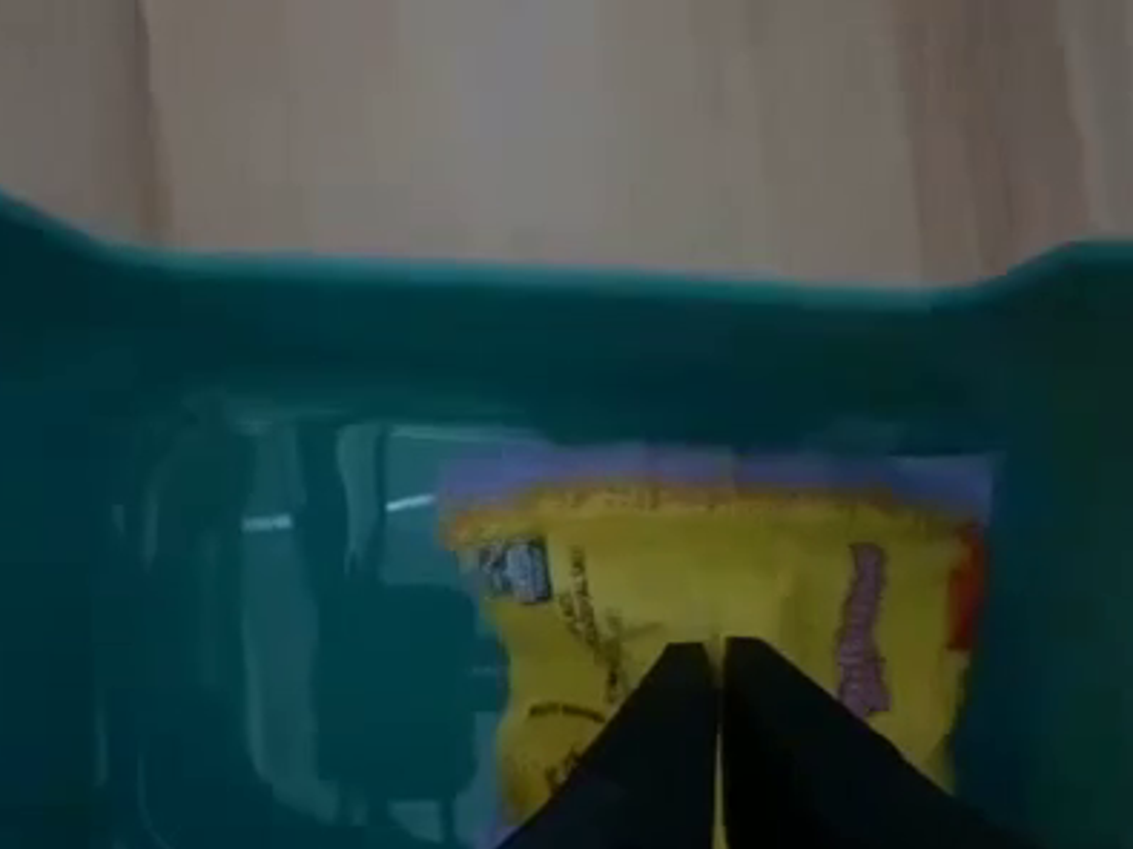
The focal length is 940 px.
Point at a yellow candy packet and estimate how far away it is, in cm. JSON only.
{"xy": [635, 549], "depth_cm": 13.5}
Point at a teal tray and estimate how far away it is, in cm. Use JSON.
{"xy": [98, 417], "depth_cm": 13.7}
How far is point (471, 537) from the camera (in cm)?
13.9
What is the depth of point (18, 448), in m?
0.13
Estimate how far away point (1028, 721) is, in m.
0.13
